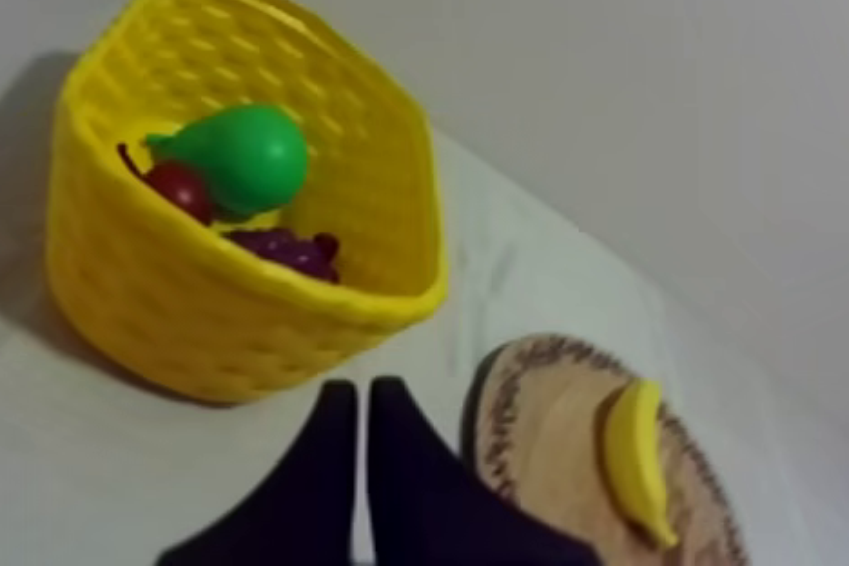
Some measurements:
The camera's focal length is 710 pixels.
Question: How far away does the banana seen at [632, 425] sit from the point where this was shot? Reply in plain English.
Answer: I'd say 17.6 inches.

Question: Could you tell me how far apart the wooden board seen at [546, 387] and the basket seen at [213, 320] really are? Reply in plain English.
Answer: About 11.3 inches, straight-line.

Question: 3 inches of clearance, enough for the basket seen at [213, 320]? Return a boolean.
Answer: False

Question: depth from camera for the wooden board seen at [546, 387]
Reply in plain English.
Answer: Around 18.0 inches.

